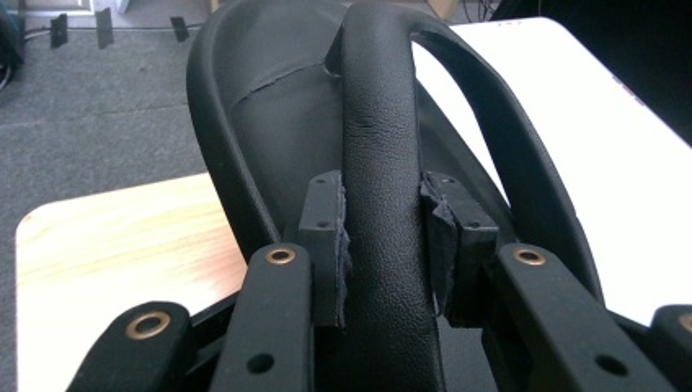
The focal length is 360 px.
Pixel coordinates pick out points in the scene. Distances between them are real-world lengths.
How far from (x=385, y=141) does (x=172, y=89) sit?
1294mm

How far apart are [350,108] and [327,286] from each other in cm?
6.0

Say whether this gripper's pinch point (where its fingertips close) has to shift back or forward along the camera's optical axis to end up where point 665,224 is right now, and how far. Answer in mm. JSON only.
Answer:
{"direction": "forward", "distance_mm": 131}

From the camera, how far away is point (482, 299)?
7.8 centimetres

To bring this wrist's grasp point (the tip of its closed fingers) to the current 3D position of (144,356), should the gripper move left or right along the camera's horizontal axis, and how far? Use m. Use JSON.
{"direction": "left", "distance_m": 0.040}

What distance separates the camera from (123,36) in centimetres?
126.1

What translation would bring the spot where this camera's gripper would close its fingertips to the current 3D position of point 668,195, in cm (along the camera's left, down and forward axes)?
(-22.3, -0.3, 14.3)

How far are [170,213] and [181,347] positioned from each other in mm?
309

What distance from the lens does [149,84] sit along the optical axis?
118.3 cm

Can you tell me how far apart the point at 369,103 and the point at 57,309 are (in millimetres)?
307

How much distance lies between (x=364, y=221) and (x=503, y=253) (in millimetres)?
35

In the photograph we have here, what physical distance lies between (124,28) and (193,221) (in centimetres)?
132.4

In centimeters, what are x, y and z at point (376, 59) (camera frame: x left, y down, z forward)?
(-1.1, -4.9, 12.6)

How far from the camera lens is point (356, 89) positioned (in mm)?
118

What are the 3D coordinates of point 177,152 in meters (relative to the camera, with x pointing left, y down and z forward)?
(0.516, -0.133, 1.078)

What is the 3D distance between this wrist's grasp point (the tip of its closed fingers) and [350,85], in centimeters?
4.1

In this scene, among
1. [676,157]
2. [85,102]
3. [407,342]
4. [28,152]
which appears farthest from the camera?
[85,102]

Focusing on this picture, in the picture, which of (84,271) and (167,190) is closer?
(84,271)

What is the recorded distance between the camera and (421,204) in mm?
97

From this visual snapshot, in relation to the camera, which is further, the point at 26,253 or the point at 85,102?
the point at 85,102

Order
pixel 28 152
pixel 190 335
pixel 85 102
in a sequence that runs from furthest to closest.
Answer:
pixel 85 102 → pixel 28 152 → pixel 190 335

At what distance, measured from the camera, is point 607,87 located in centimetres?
30.6

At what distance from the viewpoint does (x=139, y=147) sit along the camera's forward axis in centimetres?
105.6

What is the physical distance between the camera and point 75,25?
123.2cm

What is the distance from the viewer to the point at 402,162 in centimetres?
10.1

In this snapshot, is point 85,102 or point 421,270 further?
point 85,102

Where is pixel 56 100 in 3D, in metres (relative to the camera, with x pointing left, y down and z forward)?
(0.882, -0.292, 1.069)
